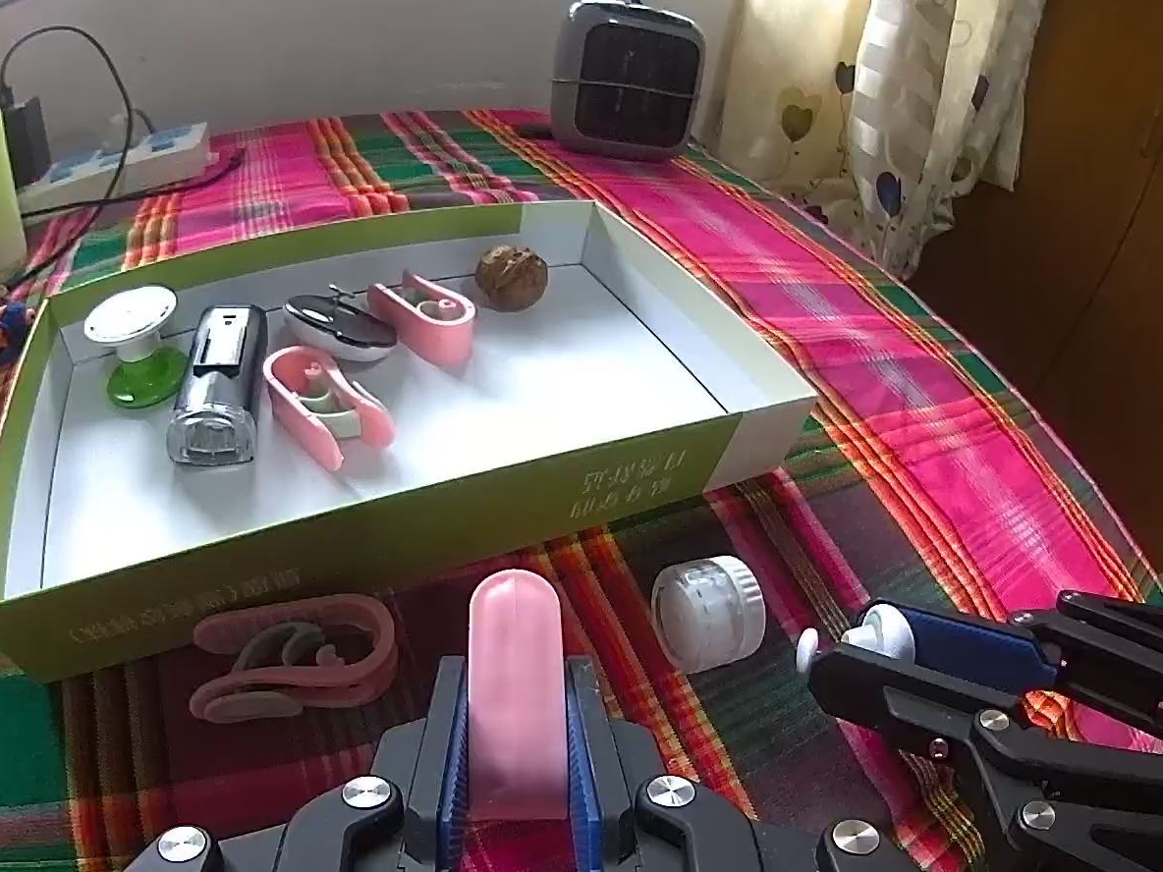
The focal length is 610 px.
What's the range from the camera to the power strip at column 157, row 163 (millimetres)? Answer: 309
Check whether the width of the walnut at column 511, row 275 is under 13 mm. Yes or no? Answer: No.
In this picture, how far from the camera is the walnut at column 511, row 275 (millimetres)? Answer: 221
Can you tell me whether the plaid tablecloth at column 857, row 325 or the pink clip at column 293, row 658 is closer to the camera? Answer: pink clip
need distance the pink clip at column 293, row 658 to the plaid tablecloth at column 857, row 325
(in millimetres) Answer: 322
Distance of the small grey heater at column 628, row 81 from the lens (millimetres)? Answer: 360
